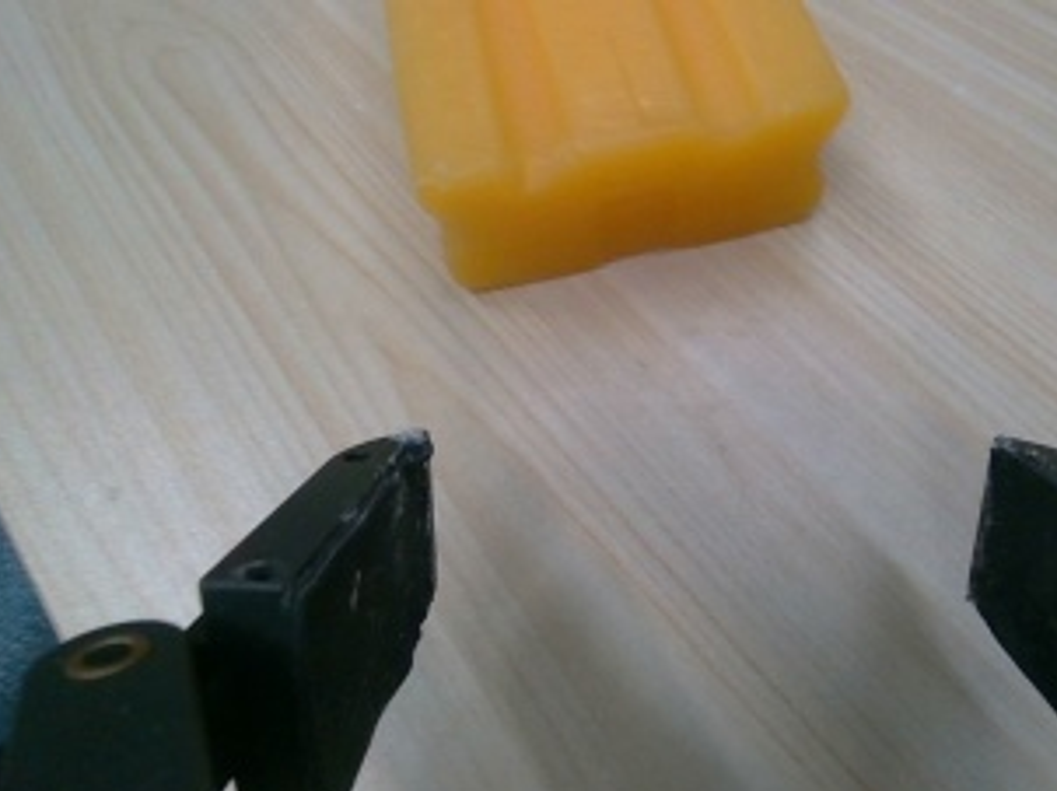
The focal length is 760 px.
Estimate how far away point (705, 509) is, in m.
0.13
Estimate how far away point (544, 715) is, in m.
0.12
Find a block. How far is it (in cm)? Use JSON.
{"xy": [617, 120], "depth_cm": 12.2}
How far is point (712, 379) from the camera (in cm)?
13.7
